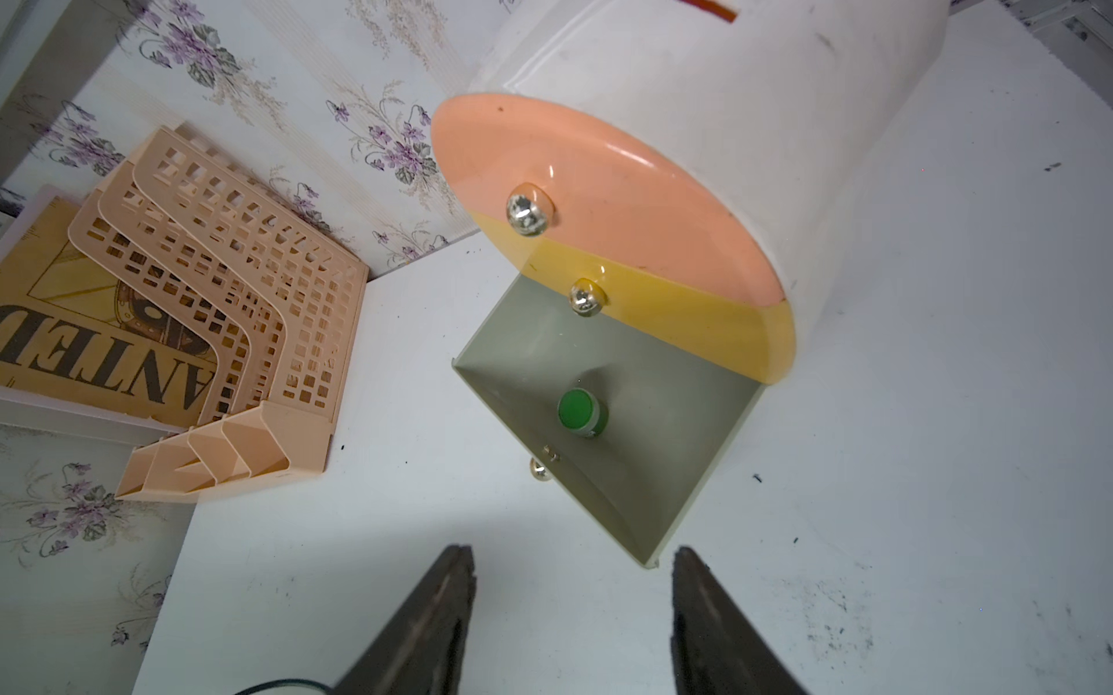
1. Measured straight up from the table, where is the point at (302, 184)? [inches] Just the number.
5.8
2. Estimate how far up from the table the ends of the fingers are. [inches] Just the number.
9.1
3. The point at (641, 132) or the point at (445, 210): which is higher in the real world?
point at (641, 132)
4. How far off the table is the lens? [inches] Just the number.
12.9
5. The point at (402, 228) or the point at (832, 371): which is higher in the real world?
point at (402, 228)
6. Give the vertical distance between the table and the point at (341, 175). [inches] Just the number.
5.1
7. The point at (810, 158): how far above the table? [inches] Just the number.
7.9
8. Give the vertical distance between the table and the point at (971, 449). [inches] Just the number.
0.0
